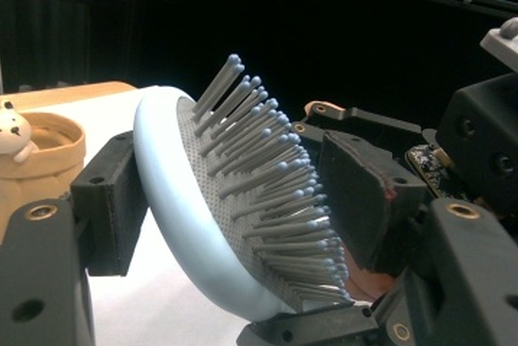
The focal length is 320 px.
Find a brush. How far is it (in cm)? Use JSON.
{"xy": [232, 186], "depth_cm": 8.9}
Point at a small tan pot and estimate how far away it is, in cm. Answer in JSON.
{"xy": [6, 184], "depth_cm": 20.4}
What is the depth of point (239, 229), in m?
0.087
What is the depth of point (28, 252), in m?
0.062
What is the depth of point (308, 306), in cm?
10.2
